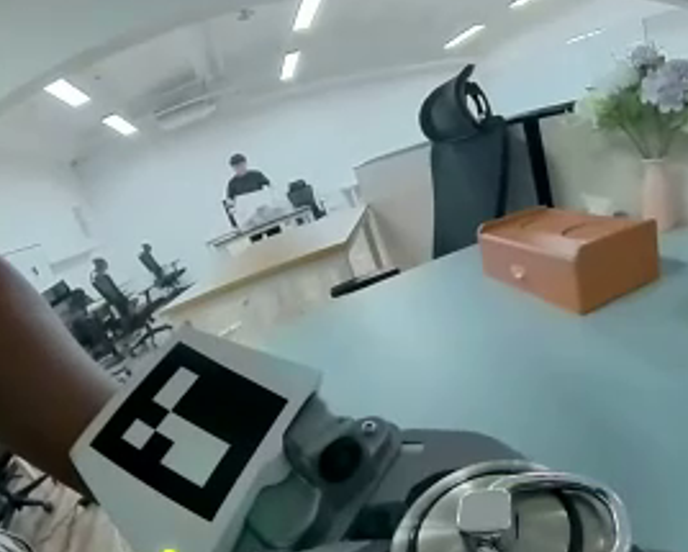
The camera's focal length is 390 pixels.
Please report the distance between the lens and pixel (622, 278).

1.3 ft from the camera.

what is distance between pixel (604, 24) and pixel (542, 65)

~3.2 ft

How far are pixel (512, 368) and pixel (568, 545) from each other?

roughly 1.1 ft

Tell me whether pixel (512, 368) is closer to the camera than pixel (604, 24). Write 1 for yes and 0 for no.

1

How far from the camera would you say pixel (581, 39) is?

Its depth is about 13.3 ft.

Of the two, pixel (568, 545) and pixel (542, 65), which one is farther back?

Pixel (542, 65) is further.

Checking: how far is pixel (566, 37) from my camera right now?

I'd say 14.0 ft.

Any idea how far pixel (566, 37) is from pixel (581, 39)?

Just about 0.9 ft.

